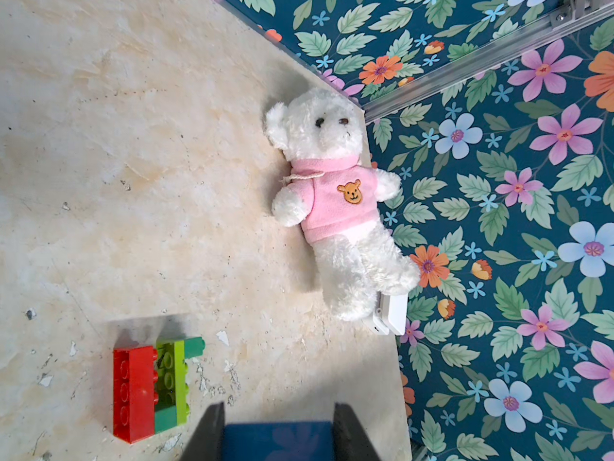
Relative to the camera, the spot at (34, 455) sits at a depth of 206 millimetres.
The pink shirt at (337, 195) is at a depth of 452 millimetres.
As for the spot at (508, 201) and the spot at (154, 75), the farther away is the spot at (508, 201).
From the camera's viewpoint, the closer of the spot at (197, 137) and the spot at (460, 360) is the spot at (197, 137).
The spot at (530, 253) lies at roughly 633 millimetres from the camera.
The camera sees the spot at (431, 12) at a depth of 572 millimetres.
